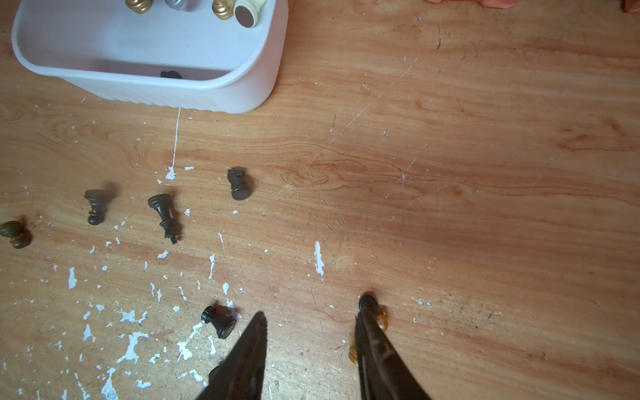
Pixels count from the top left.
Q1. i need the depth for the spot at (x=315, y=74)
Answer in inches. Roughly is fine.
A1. Around 9 inches.

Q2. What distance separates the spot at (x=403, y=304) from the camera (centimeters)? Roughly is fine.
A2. Its depth is about 19 centimeters.

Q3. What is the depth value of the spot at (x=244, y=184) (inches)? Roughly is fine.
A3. Close to 8 inches.

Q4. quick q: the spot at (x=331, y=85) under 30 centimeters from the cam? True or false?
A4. True.

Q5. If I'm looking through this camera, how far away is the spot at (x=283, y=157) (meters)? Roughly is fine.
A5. The spot at (x=283, y=157) sits about 0.23 meters away.

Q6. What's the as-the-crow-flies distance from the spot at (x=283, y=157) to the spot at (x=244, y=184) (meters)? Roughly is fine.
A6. Approximately 0.05 meters.

